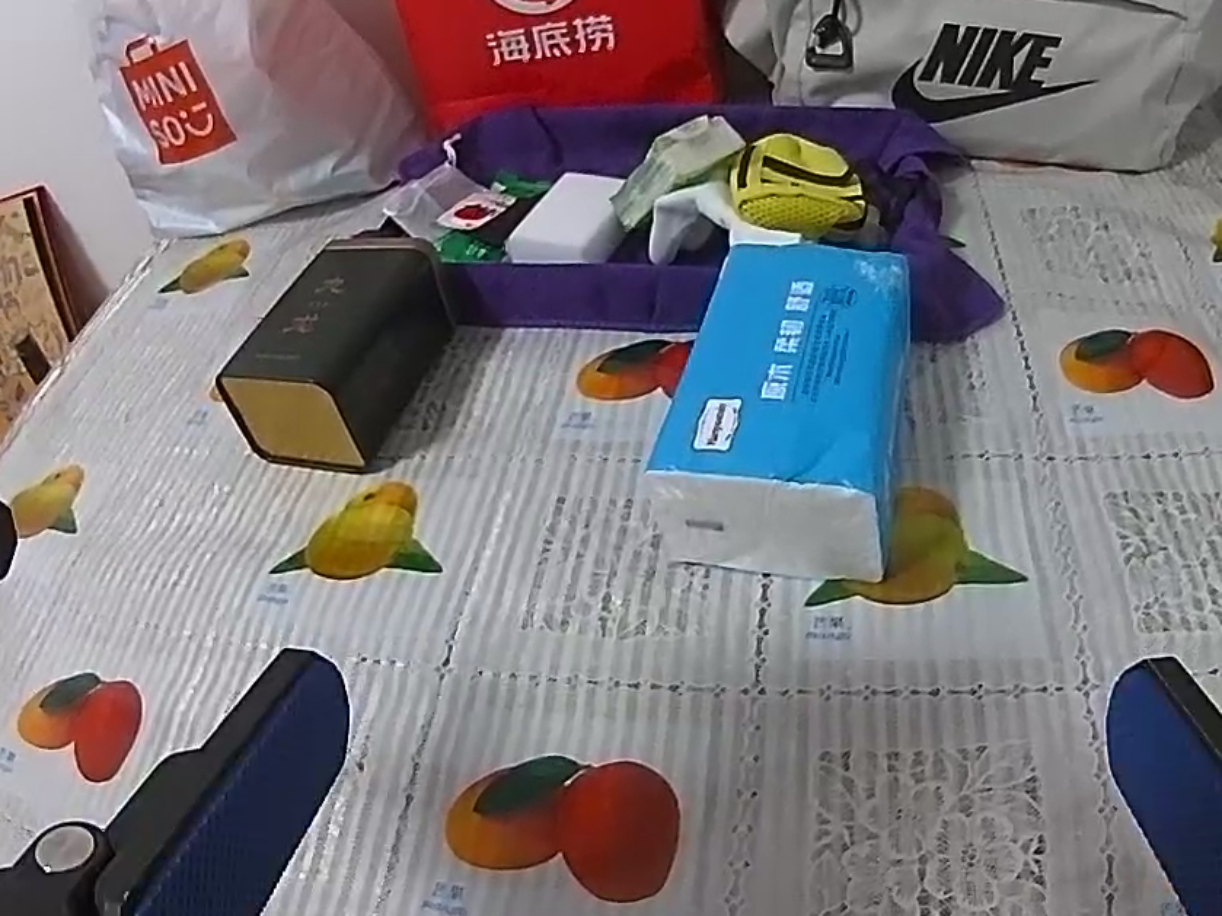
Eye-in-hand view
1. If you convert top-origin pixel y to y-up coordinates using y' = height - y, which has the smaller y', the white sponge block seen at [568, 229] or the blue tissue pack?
the blue tissue pack
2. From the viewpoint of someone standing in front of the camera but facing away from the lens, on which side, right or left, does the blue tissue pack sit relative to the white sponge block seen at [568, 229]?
right
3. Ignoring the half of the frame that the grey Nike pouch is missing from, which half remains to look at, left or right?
right
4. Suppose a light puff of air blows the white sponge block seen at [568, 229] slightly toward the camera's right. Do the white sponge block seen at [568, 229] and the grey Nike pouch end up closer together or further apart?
closer together
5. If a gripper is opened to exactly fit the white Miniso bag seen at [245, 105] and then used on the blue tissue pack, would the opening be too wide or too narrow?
too wide
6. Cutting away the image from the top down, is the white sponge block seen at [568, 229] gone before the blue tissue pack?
yes
